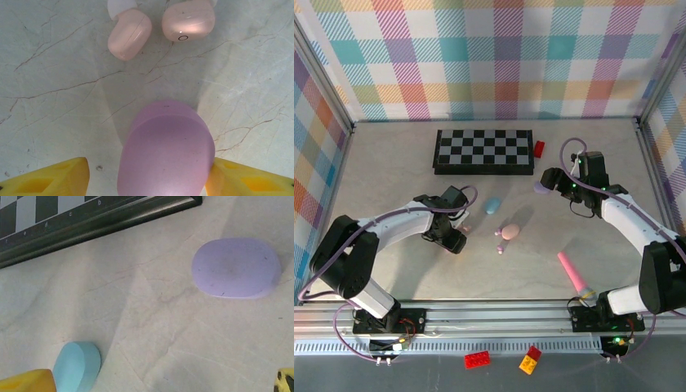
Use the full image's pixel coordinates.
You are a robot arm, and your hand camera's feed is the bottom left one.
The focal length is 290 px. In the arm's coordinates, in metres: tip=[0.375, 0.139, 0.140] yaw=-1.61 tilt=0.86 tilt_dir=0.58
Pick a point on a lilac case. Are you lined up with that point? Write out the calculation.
Lilac case: at (236, 268)
Going straight down, the gripper lands at: (269, 358)
Gap right in the picture ≈ -0.009 m
Gap up in the picture ≈ 0.058 m
Picture right, in the arm's axes = (cos(yaw), sin(yaw)) = (cos(-1.61), sin(-1.61)) = (-0.039, -0.999)
Picture up, in the arm's axes = (-sin(yaw), cos(yaw)) = (0.999, -0.039)
Move = gap right × picture right + gap up × picture up = -0.009 × (-0.039, -0.999) + 0.058 × (0.999, -0.039) = (0.058, 0.007) m
Goal = tip + move = (0.375, 0.139) + (0.058, 0.007) = (0.433, 0.146) m
Length of the move = √(0.058² + 0.007²) = 0.058 m
Lined up (within 0.02 m)? 0.058 ≥ 0.02, so no
